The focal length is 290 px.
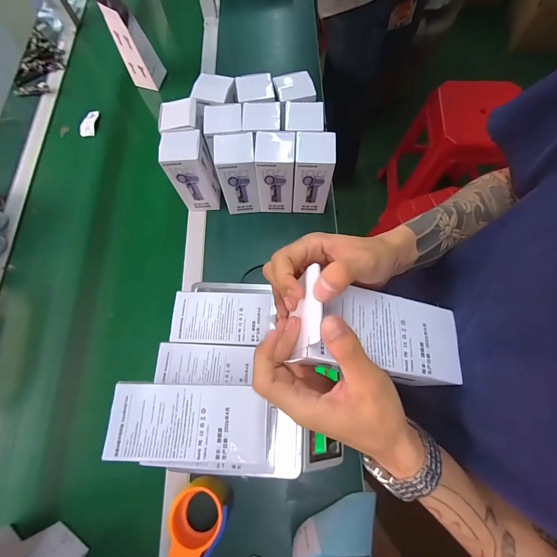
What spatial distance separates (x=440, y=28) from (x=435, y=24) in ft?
0.134

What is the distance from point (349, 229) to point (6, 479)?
158.6 cm

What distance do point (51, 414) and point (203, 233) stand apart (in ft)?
1.582

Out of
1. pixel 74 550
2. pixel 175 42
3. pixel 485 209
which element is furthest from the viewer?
pixel 175 42

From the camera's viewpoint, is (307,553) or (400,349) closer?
(400,349)

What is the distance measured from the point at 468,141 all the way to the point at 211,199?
1077mm

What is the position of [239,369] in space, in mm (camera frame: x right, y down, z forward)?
(-52, 120, 377)

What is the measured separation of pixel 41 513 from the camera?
0.504 m

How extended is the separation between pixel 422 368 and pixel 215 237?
537 mm

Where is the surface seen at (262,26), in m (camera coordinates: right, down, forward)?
(-0.054, -0.839, 0.948)

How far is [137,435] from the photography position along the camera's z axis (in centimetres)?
28.9

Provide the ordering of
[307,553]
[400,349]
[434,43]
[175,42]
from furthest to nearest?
[434,43], [175,42], [307,553], [400,349]

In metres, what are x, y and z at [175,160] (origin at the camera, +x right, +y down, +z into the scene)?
(-0.185, -0.212, 0.513)

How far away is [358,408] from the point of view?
0.206 metres

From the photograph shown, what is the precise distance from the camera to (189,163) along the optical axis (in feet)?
1.707

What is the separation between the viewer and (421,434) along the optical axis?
238 millimetres

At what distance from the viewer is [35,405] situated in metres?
0.578

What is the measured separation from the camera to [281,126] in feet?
1.752

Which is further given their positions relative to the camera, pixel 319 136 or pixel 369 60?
pixel 369 60

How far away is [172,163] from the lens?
1.699ft

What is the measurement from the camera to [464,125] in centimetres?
108.5

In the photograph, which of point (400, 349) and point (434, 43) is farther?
point (434, 43)

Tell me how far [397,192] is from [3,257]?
1380mm
